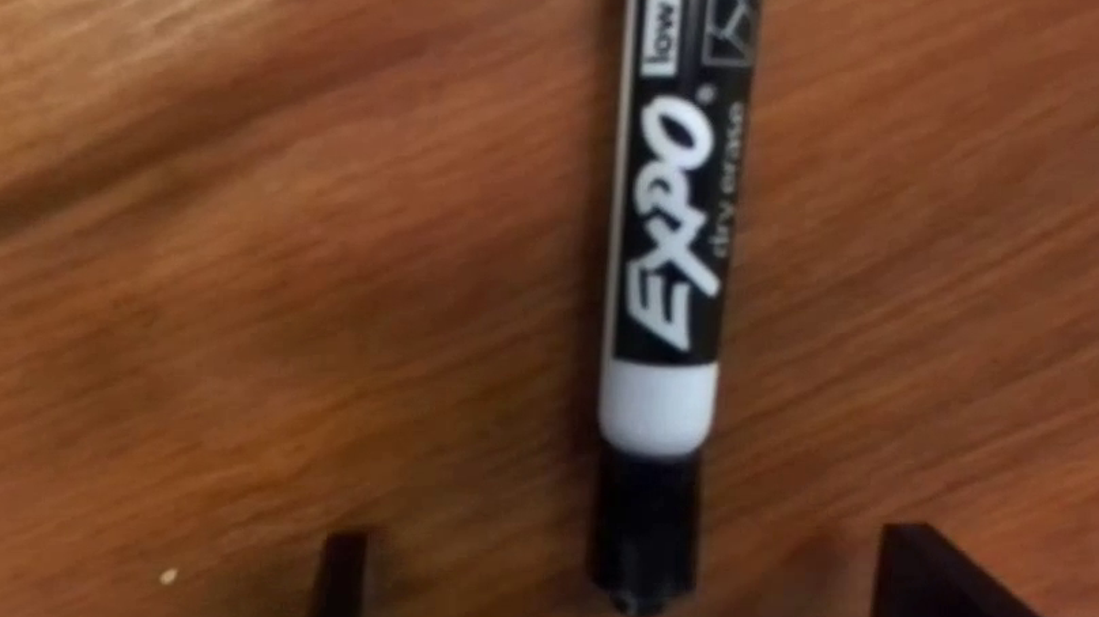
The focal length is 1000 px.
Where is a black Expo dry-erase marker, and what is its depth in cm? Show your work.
Position in the image: (676, 208)
Endpoints: (606, 284), (724, 292)
Apparent size = √((724 - 606)² + (292 - 284)²) = 118 px
Actual size ≈ 1.6 cm
Distance from the camera = focal length · actual size / apparent size = 1000 · 1.6 / 118 = 13.6 cm
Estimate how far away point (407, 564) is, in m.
0.162
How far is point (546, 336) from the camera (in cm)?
15.1
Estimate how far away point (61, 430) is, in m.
0.149
